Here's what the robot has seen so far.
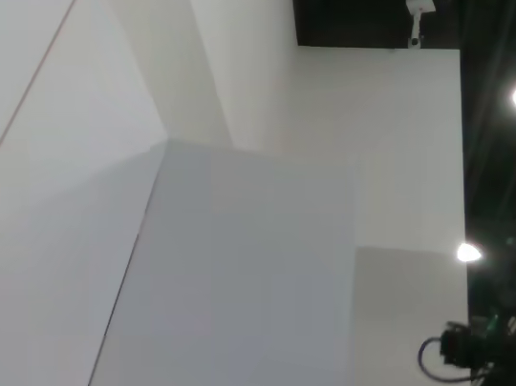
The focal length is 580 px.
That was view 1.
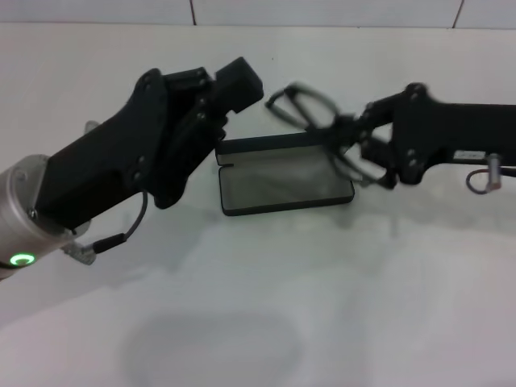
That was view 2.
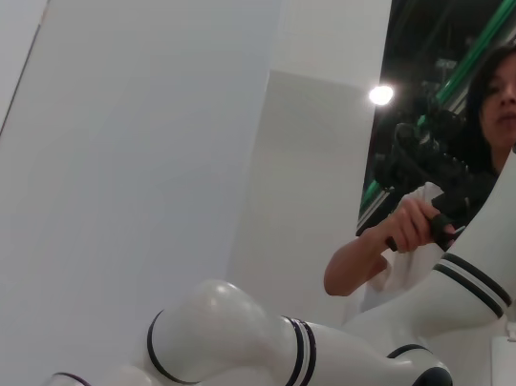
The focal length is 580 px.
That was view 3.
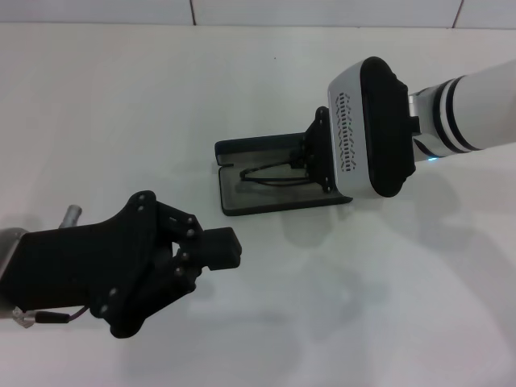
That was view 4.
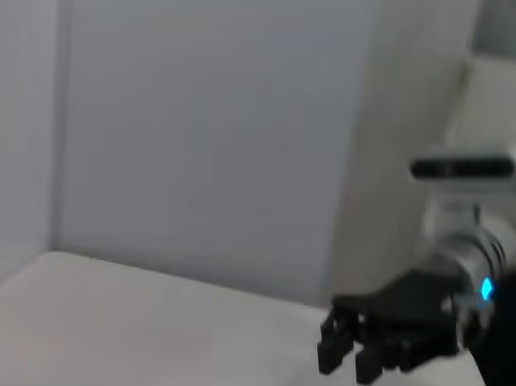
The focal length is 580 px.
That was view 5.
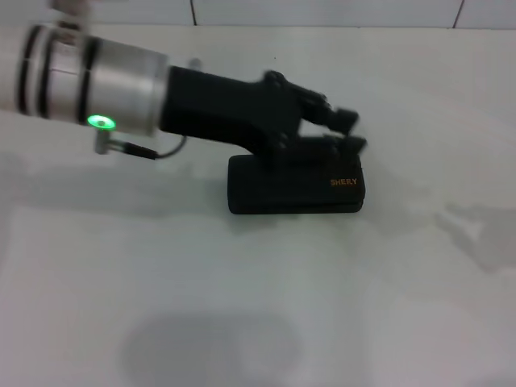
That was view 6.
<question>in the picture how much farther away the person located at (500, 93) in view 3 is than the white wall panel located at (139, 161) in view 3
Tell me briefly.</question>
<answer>My estimate is 212 mm.</answer>
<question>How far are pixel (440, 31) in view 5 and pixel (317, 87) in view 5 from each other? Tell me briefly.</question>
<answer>The distance is about 950 mm.</answer>
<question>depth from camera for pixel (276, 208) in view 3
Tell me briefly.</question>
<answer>The depth is 1917 mm.</answer>
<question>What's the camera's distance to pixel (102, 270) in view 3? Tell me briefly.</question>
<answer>The depth is 868 mm.</answer>
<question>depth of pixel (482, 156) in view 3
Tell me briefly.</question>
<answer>Around 1276 mm.</answer>
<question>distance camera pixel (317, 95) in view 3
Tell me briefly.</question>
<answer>2083 mm, roughly.</answer>
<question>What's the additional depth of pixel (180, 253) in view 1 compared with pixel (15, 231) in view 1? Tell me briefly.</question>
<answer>Looks like 314 mm.</answer>
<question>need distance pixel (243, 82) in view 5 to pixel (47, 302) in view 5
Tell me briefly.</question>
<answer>~349 mm</answer>
